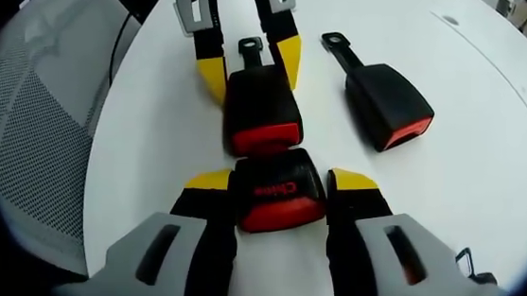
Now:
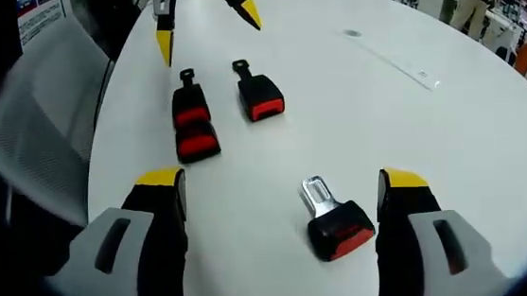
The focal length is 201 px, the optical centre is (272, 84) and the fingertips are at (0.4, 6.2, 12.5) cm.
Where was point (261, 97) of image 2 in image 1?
[403, 113]
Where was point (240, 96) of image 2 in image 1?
[349, 96]
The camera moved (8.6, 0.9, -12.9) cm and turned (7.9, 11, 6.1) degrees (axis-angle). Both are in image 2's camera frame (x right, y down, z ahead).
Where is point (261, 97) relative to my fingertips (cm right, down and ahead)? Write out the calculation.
Match in image 1: (403, 113)
Lens distortion: too large to triangulate
Estimated depth ≈ 25.9 cm
Right of the camera = (x − centre x) × depth / focal length = (261 − 272) × 25.9 / 201 = -1.4 cm
Down from the camera = (y − centre y) × depth / focal length = (97 − 84) × 25.9 / 201 = 1.7 cm
Offset = (right, down, depth) − fingertips = (-1.4, 1.7, 25.9) − (0.4, 6.2, 12.5) = (-1.8, -4.5, 13.4) cm
Is that point where the fingertips would close? no
